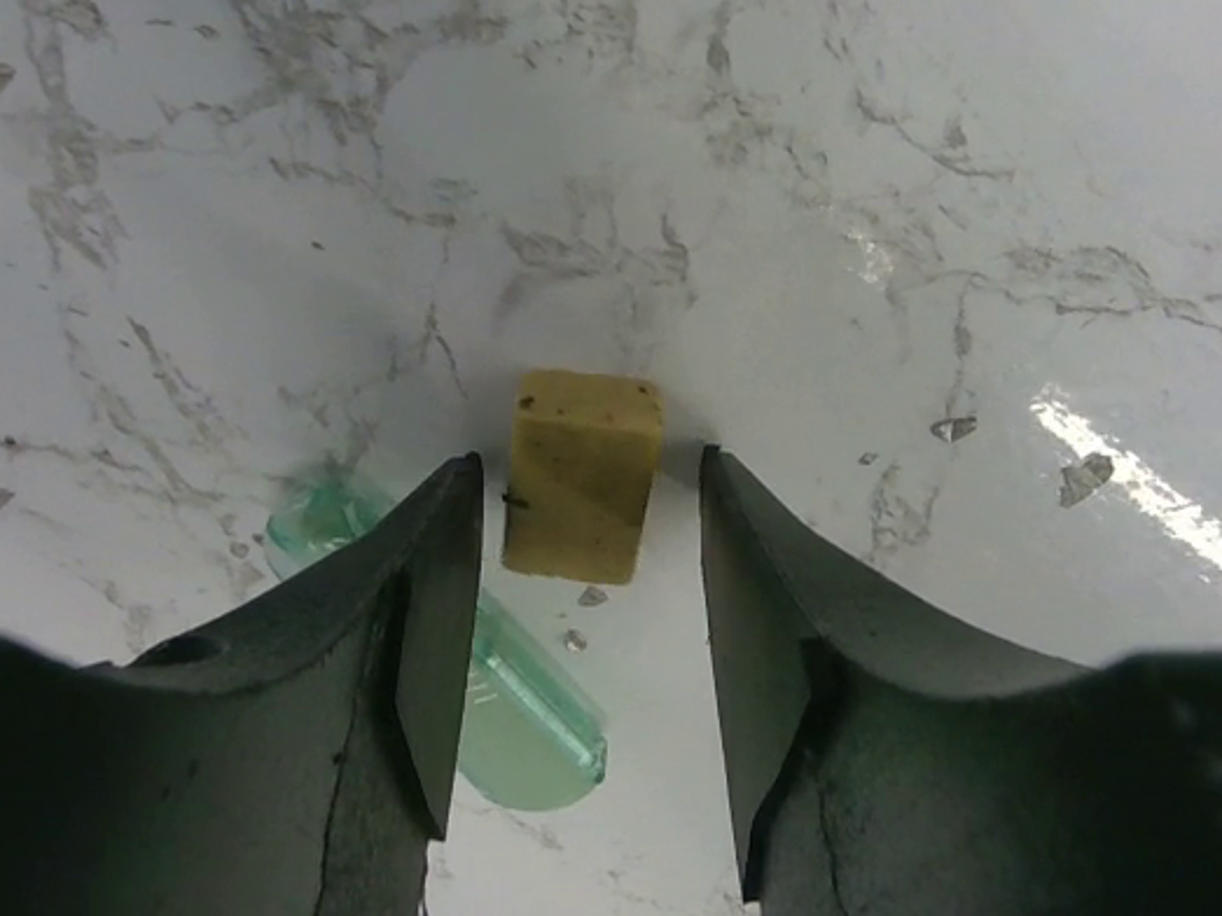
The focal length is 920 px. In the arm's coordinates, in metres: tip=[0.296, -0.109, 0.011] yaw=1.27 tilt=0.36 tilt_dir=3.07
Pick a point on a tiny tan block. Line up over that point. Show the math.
Tiny tan block: at (589, 431)
Spot straight below the gripper: (589, 473)
Error right in the picture ≈ 0.002 m
Error up in the picture ≈ 0.015 m
Picture right, in the arm's axes = (cos(yaw), sin(yaw)) = (cos(1.27), sin(1.27)) = (0.296, 0.955)
Picture up, in the arm's axes = (-sin(yaw), cos(yaw)) = (-0.955, 0.296)
Move = error right × picture right + error up × picture up = 0.002 × (0.296, 0.955) + 0.015 × (-0.955, 0.296) = (-0.014, 0.006) m
Goal = tip + move = (0.296, -0.109) + (-0.014, 0.006) = (0.282, -0.103) m
Length of the move = √((-0.014)² + 0.006²) = 0.015 m
Lined up before moving (within 0.02 m)? 0.015 < 0.02, so yes
